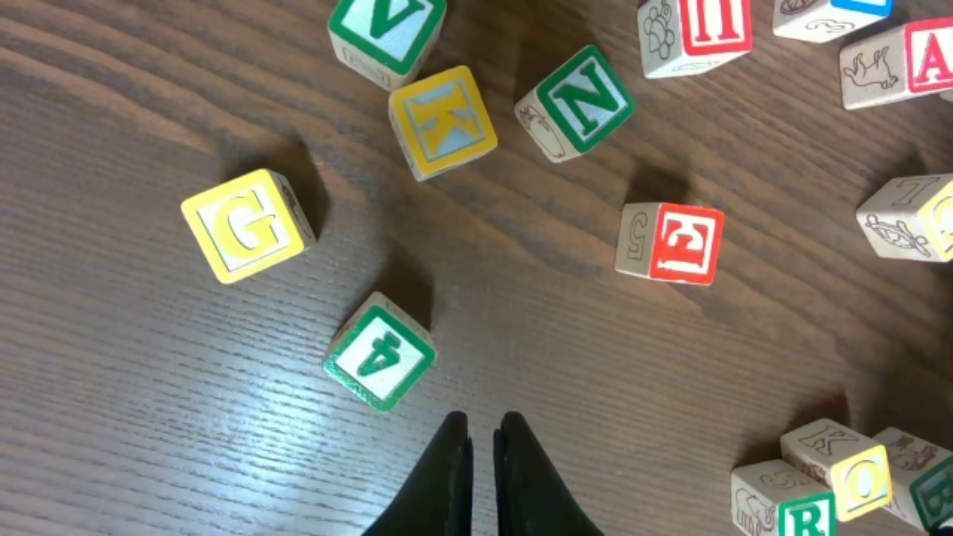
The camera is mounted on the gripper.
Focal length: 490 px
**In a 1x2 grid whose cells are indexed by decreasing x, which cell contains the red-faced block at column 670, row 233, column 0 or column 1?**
column 0

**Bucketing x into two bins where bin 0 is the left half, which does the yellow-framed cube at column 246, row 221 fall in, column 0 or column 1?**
column 0

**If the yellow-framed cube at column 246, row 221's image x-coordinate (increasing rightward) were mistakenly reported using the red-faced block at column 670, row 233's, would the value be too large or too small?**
too large

